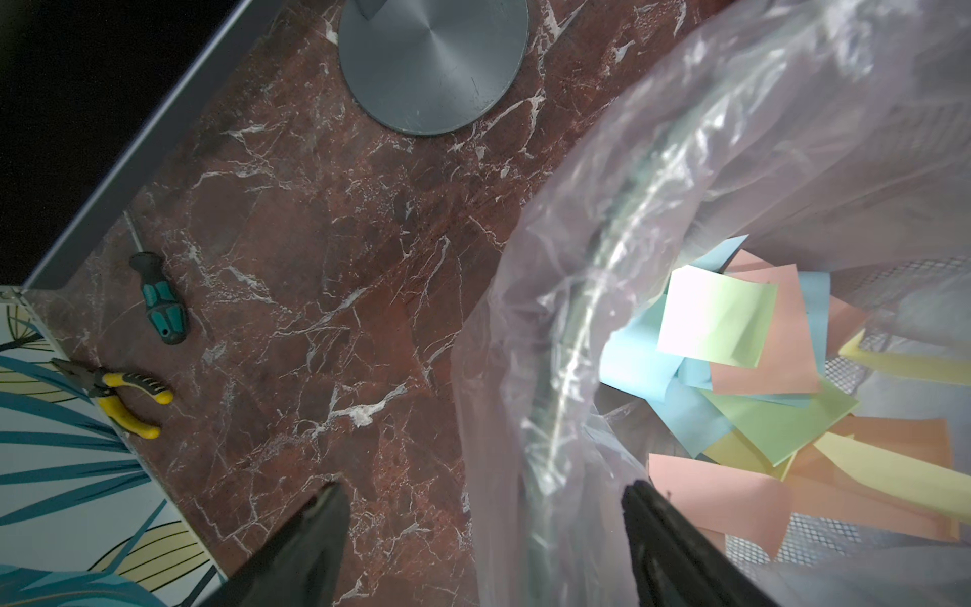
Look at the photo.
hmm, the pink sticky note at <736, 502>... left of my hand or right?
right
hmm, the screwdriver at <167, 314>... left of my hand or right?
left
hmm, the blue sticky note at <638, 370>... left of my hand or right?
right
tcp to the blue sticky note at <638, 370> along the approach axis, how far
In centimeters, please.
12.7 cm
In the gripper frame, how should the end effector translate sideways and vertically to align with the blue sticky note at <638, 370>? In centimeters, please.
right by 10.6 cm; down by 5.7 cm
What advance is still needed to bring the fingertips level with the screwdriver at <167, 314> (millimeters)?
250 mm
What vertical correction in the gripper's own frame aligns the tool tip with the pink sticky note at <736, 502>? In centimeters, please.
down by 10.5 cm
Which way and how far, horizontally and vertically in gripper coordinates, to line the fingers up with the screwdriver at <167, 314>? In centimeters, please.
left by 33.3 cm; down by 8.5 cm
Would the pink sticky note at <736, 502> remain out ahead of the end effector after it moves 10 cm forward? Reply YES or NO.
NO
